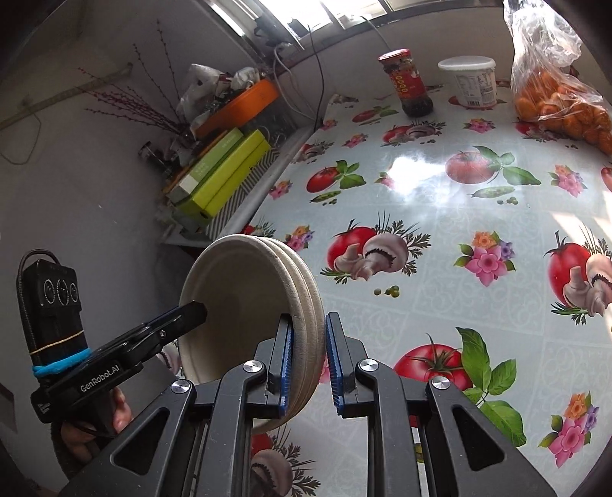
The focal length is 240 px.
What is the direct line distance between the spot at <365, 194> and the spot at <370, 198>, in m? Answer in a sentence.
The segment joining the spot at <365, 194> and the spot at <370, 198> has a length of 0.014 meters.
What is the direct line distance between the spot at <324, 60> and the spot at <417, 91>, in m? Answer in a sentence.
The segment joining the spot at <324, 60> and the spot at <417, 91> has a length of 0.312 meters.
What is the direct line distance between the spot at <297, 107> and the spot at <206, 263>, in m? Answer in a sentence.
The segment joining the spot at <297, 107> and the spot at <206, 263> has a length of 0.679 meters.
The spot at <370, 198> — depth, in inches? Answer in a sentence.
The estimated depth of the spot at <370, 198> from the camera is 11.8 inches.
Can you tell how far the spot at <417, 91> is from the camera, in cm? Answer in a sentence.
Measured from the camera, the spot at <417, 91> is 31.3 centimeters away.
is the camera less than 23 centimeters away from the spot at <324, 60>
Nope
